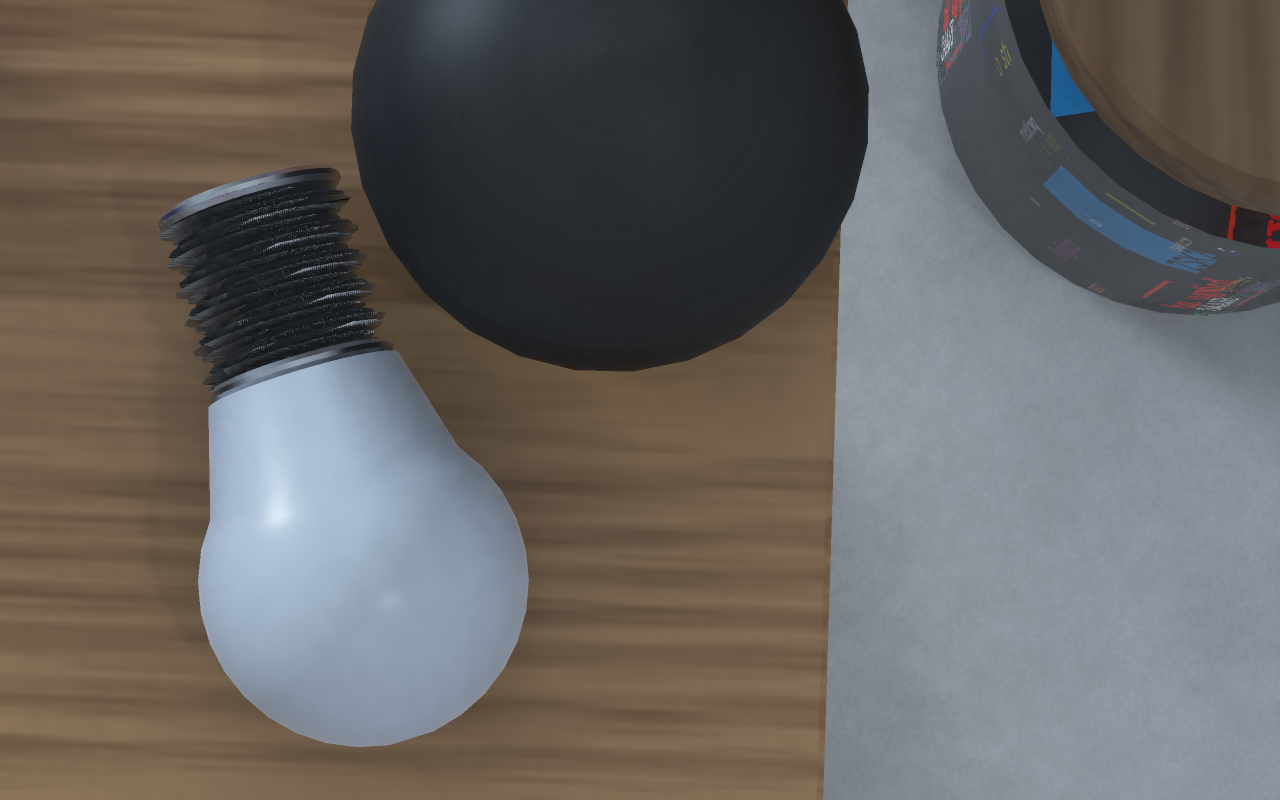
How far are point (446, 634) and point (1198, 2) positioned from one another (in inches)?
5.12

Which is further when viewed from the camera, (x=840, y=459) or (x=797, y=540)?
(x=840, y=459)

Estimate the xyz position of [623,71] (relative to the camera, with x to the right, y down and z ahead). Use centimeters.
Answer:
(-0.2, -3.9, 37.8)

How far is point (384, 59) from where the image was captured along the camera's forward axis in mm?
393

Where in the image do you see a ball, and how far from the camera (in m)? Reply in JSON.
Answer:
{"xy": [610, 164], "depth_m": 0.379}

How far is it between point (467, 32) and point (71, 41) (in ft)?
0.279

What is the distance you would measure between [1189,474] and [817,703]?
11.1 centimetres

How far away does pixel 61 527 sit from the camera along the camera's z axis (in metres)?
0.439

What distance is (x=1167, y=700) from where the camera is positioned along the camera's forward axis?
52.0 cm

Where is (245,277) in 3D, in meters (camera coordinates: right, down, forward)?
(-0.051, -0.016, 0.413)

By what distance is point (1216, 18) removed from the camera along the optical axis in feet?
1.382

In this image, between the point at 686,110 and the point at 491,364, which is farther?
the point at 491,364

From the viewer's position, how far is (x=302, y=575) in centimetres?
39.7

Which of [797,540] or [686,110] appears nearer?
[686,110]

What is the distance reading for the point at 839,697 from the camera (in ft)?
1.703

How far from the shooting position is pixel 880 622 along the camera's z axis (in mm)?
520

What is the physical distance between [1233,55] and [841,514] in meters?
0.128

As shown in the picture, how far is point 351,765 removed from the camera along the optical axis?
437mm
